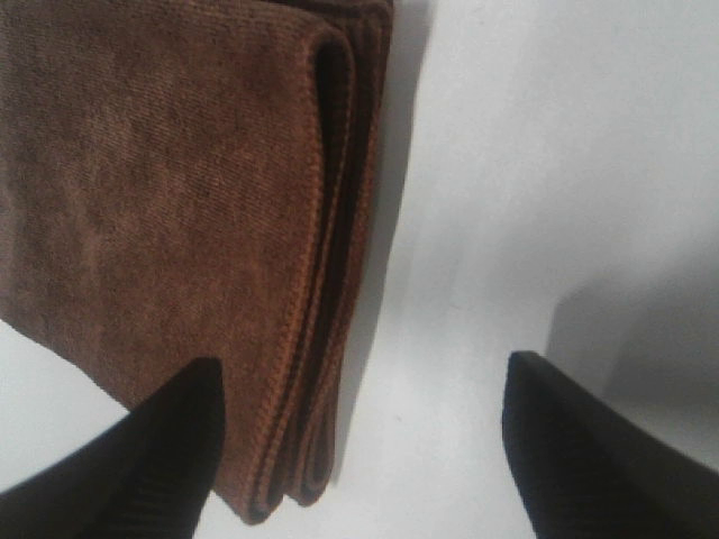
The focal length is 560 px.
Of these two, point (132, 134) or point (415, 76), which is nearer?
point (415, 76)

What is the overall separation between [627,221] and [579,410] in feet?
0.122

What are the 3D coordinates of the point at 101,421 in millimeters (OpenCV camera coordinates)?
(-105, 70, 230)

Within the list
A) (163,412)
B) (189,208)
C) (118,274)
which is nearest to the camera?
(163,412)

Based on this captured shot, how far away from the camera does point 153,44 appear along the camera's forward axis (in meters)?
0.146

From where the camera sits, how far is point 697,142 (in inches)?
3.85

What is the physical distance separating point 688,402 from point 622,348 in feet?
0.047

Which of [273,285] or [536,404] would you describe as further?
[273,285]

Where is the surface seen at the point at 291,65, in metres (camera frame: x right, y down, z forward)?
(-0.014, -0.039, 0.120)

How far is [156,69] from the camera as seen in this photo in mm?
148

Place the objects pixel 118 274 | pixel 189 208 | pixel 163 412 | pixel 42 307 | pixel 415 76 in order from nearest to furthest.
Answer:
pixel 163 412, pixel 415 76, pixel 189 208, pixel 118 274, pixel 42 307

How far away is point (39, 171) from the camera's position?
19.2 centimetres

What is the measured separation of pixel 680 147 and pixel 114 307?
6.41 inches

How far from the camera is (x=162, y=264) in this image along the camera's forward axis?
0.534 feet

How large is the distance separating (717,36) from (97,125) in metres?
0.155

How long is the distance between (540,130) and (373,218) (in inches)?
1.76

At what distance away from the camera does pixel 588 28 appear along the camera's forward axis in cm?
10.4

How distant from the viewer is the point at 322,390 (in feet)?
0.472

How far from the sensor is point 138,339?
177mm

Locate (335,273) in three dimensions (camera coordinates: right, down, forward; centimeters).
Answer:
(-0.6, 0.6, 13.5)

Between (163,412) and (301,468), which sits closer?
(163,412)

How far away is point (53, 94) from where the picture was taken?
0.577 feet
